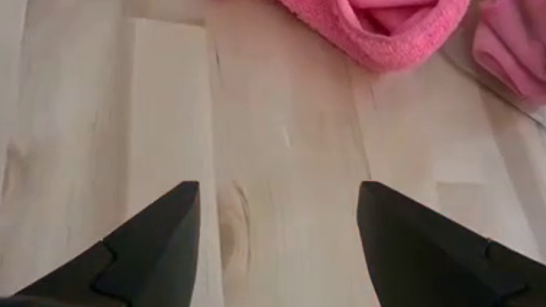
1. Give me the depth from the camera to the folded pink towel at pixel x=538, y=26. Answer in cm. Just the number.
32.7
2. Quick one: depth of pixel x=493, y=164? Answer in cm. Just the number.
31.8
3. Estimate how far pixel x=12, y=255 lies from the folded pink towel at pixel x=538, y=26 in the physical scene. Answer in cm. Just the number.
34.4
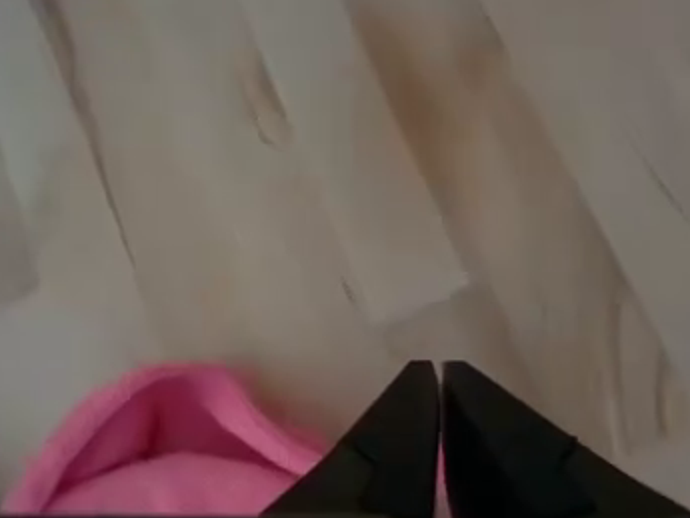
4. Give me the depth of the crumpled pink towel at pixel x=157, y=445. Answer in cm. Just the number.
24.7
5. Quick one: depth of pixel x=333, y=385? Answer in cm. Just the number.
25.6
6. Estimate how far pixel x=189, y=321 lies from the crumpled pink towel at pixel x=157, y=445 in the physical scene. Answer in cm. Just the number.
5.5
